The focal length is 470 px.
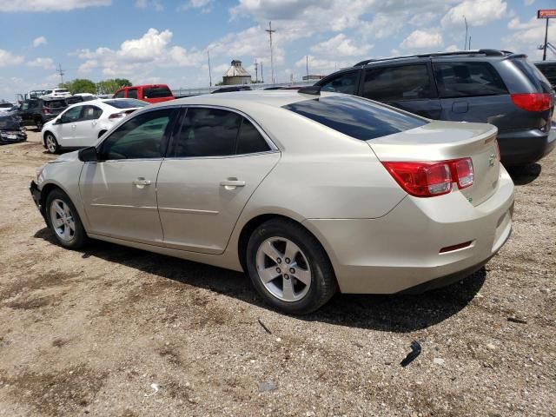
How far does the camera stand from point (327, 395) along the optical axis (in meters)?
2.55

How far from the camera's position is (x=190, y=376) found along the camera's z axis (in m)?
2.81

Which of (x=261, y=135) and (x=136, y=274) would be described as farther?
(x=136, y=274)

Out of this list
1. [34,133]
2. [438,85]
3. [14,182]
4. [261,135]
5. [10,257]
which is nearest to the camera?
[261,135]

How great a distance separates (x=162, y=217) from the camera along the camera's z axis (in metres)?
3.96

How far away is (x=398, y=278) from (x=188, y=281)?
202cm

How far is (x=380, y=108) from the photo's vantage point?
399 centimetres

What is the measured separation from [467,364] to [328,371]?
0.80m

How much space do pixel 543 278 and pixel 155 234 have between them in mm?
3173

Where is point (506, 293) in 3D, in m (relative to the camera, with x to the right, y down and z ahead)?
(1.69, 0.63, 3.48)

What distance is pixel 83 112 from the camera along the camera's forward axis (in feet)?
43.3

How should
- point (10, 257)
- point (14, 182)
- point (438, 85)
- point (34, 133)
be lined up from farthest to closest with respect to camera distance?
point (34, 133)
point (14, 182)
point (438, 85)
point (10, 257)

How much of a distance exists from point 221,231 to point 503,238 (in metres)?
2.00

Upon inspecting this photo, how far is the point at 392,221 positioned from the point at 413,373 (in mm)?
873

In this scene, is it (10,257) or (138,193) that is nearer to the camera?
(138,193)

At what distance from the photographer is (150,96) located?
1933cm

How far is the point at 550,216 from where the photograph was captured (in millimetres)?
5066

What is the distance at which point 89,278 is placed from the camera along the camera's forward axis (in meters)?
4.43

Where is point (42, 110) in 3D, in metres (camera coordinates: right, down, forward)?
(-11.35, -4.70, 22.64)

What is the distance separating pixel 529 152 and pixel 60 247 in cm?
583

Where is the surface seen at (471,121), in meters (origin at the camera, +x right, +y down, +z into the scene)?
(2.53, -1.14, 6.16)

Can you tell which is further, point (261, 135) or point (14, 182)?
point (14, 182)

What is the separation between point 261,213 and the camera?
10.6 feet
